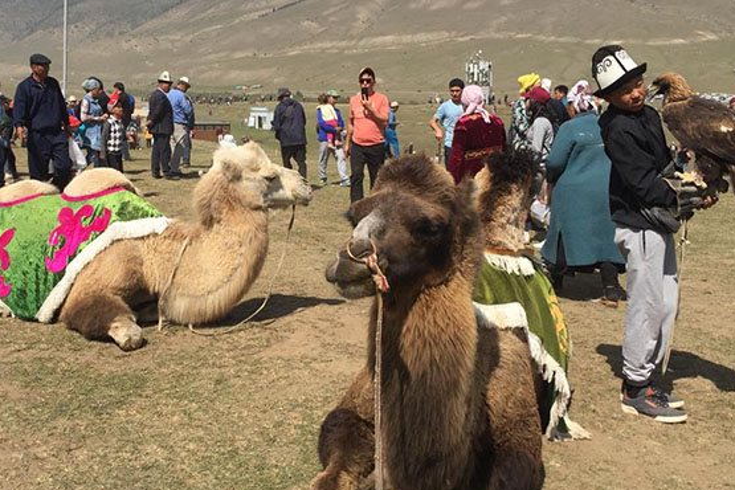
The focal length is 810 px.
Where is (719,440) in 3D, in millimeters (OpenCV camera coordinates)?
(2208, 1228, 5214)

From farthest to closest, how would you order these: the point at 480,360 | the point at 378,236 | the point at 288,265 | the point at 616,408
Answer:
the point at 288,265 → the point at 616,408 → the point at 480,360 → the point at 378,236

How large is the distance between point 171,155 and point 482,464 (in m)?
14.8

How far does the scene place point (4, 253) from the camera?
272 inches

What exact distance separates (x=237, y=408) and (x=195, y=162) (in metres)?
17.4

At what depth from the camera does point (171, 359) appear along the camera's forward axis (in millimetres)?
6229

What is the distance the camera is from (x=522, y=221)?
4.91 m

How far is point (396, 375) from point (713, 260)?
332 inches

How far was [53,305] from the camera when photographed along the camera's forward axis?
22.2ft

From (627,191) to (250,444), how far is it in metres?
2.88

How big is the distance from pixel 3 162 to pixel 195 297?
921cm

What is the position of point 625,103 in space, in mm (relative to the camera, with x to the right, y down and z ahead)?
(1630, -893, 5222)

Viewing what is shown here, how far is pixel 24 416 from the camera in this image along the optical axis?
16.6 ft

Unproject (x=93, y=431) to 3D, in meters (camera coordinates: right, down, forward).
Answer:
(-1.70, 1.15, 4.89)

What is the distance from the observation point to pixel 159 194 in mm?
14609

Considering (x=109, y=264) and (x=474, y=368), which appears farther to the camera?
(x=109, y=264)

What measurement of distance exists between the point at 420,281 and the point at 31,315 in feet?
15.3

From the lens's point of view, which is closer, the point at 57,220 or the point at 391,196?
the point at 391,196

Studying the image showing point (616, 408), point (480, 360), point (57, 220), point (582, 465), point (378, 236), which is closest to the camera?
point (378, 236)

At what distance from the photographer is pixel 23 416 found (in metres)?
5.05

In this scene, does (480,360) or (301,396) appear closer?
(480,360)

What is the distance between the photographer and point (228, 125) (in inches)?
1636

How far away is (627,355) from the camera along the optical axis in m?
5.51
